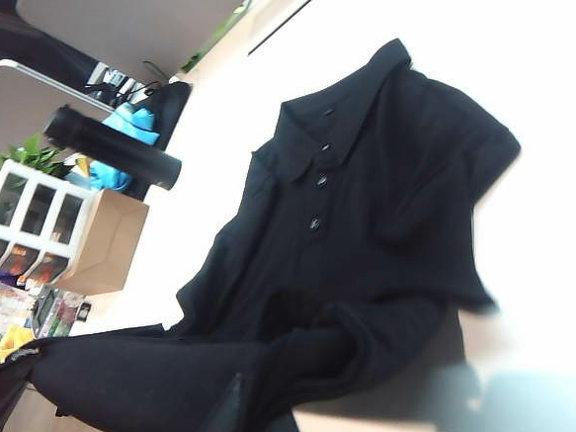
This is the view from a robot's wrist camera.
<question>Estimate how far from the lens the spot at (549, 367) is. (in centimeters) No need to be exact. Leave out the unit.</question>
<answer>24</answer>
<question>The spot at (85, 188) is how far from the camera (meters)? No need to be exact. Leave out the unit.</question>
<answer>1.02</answer>
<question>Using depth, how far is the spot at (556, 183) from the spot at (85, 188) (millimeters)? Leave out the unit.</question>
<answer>967</answer>
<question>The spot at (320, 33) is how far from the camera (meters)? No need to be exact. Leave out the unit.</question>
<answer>0.59</answer>
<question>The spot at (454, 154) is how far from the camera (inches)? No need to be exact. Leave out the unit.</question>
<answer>13</answer>
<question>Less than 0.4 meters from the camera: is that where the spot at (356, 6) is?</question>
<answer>no</answer>
